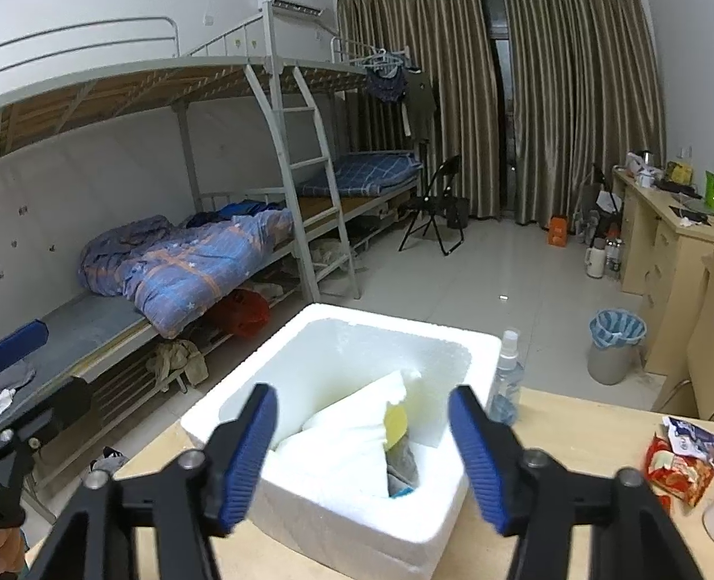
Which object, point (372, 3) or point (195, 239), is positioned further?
point (372, 3)

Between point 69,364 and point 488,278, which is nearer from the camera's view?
point 69,364

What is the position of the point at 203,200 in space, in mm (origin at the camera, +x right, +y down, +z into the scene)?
(-1139, -669, 2364)

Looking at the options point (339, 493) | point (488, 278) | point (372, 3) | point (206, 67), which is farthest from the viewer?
point (372, 3)

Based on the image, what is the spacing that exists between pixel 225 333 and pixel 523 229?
9.175 ft

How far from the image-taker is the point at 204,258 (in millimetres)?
1335

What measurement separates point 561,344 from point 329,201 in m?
1.831

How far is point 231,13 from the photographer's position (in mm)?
2114

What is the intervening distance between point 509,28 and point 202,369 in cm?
365.7

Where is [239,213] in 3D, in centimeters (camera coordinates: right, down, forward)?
(-64.5, -42.2, 182.4)

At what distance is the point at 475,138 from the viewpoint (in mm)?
3067

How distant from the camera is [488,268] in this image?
240.1 cm

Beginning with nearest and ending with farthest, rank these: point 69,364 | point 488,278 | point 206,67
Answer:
point 69,364, point 206,67, point 488,278

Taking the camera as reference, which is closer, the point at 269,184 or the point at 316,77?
the point at 316,77

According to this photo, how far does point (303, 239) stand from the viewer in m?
1.727

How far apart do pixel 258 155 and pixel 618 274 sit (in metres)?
3.042

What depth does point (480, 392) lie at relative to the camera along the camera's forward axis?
20.5 cm

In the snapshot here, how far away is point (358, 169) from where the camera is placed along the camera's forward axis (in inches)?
125.02

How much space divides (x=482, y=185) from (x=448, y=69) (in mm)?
1236

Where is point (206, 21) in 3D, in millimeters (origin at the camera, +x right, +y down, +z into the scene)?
(-1194, -2129, 1958)

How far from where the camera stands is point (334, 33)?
124.70 inches

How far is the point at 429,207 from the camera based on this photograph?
2822 millimetres

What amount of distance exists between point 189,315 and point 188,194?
4.689ft
